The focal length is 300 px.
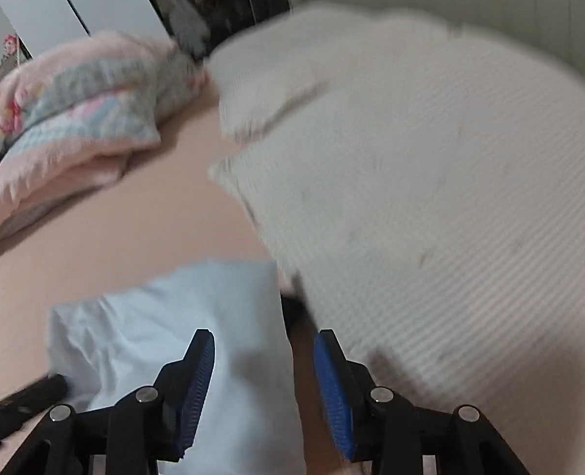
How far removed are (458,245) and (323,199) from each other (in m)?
0.11

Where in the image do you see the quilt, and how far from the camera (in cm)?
[48, 140], 38.5 cm

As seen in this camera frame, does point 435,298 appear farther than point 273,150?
No

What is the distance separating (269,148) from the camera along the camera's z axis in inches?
12.63

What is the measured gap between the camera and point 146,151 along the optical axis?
1.669ft

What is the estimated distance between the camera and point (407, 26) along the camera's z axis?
0.36 m

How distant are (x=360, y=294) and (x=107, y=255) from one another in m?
0.33

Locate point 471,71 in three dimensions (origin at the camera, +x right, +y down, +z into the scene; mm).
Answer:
(196, -181, 247)

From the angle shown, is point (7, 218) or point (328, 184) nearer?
point (328, 184)

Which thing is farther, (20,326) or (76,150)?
(76,150)

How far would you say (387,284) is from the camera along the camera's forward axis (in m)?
0.18

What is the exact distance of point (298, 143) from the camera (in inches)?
11.61

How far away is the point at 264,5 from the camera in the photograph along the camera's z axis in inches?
52.36

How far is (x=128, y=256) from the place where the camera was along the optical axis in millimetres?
323

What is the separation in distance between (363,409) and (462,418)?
1.07 inches

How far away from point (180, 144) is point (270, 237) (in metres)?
0.32

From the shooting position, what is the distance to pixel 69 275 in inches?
13.66

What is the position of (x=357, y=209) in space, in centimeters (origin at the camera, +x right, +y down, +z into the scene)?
(4.8, -2.1, 22.1)
